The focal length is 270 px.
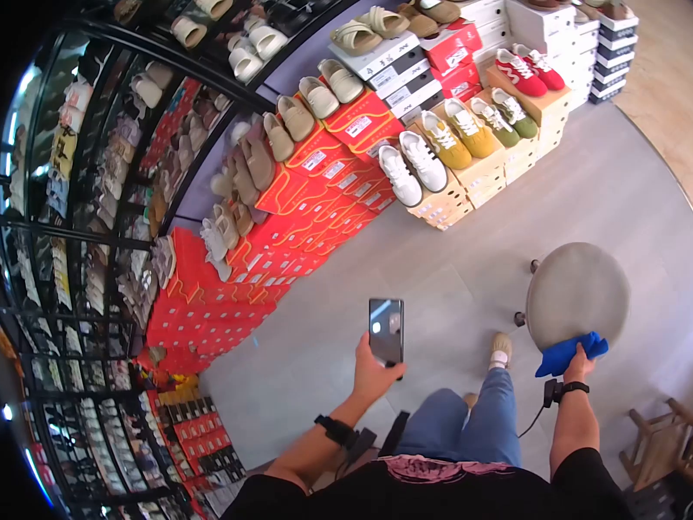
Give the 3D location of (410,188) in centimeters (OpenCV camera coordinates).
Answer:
(19.2, -22.0, 77.4)

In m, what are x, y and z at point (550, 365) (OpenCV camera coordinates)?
(0.489, 0.259, 0.470)

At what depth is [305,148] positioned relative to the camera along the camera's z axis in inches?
31.59

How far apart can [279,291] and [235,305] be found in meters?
0.289

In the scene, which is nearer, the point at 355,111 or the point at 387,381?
the point at 387,381

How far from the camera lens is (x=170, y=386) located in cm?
208.3

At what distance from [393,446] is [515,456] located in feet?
0.888

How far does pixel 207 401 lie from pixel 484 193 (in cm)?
277.2

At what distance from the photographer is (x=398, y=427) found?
1.801ft

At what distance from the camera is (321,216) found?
116.5 cm

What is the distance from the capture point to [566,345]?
46.1cm

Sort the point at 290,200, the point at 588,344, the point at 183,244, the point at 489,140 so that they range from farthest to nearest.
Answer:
1. the point at 183,244
2. the point at 290,200
3. the point at 489,140
4. the point at 588,344

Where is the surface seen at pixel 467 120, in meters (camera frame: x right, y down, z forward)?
(0.352, -0.429, 0.666)

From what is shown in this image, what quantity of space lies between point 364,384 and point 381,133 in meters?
0.725

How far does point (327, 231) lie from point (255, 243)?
362mm

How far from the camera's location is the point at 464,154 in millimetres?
700

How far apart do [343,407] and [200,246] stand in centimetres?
109.3

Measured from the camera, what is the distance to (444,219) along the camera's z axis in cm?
105.0

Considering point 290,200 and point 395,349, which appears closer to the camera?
point 395,349

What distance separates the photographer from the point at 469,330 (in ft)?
3.331

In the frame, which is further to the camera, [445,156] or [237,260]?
[237,260]

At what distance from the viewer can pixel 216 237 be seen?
112.5 centimetres

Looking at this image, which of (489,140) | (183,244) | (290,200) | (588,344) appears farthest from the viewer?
(183,244)
